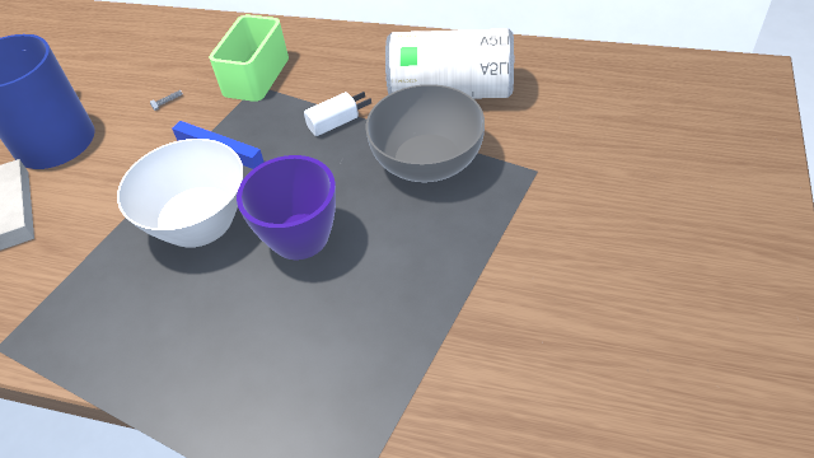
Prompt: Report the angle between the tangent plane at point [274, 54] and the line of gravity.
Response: Around 0°.

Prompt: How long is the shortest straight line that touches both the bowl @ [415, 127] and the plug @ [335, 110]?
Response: Around 4.1 centimeters.

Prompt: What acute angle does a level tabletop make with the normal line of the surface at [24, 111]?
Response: Around 0°.

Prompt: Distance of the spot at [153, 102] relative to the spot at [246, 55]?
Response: Around 11.4 centimeters.

